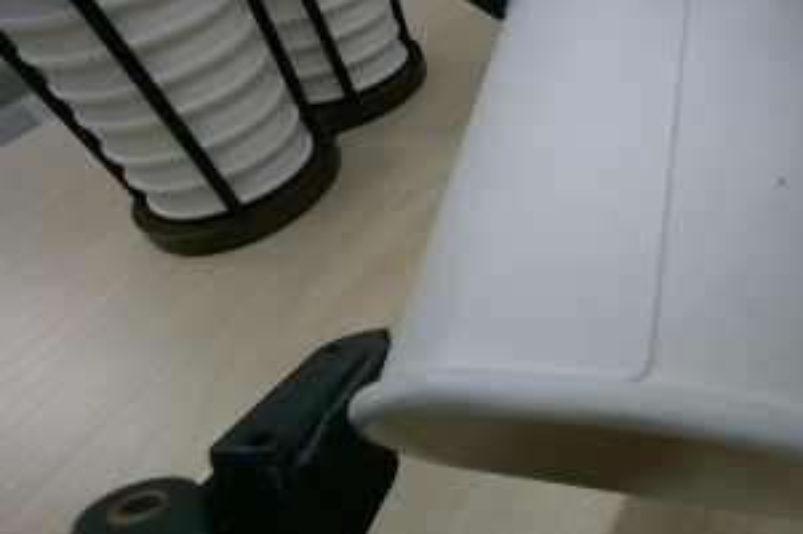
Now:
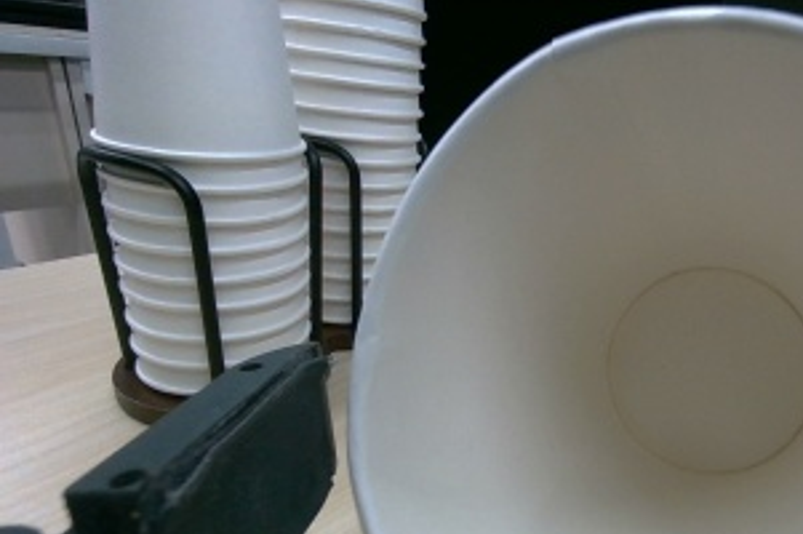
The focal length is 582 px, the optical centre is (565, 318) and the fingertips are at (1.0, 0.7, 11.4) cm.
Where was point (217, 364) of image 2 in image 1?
[212, 176]
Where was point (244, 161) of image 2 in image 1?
out of view
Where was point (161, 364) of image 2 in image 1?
[164, 192]
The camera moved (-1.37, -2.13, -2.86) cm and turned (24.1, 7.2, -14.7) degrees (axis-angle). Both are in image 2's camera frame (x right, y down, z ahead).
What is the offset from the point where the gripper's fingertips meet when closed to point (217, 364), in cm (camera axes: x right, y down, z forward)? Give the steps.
In image 1: (212, 176)
Lens distortion: small
With the camera's turn undone = (212, 176) rotated by (-24.1, -7.2, 14.7) degrees = (143, 322)
Disparity in x = 143 - 217 = -74 px
Pixels from centre = 143 - 565 = -422 px
Depth = (focal length * move right - pixels from centre * move ahead) / disparity = (582 * (-1.37) - (-422) * (-2.86)) / (-74) = (-797.34 - 1206.92) / (-74) = -2004.26 / (-74) = 27.1 cm
Right of the camera = (x - centre x) * depth / focal length = (217 - 565) * 27.1 / 582 = -16.2 cm
Down from the camera = (y - centre y) * depth / focal length = (364 - 318) * 27.1 / 582 = 2.1 cm
From the fingertips = (right, down, depth) - fingertips = (-16.2, 2.1, 27.1) - (1.0, 0.7, 11.4) = (-17.2, 1.4, 15.7) cm
Between the fingers? no
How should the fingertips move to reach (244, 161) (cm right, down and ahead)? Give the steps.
In image 1: out of view, so can't triangulate
Depth by eye ≈ 25.2 cm
Right of the camera ≈ -14.1 cm
Down from the camera ≈ -6.9 cm
From the fingertips = (right, down, depth) - fingertips = (-14.1, -6.9, 25.2) - (1.0, 0.7, 11.4) = (-15.1, -7.6, 13.8) cm
Between the fingers? no
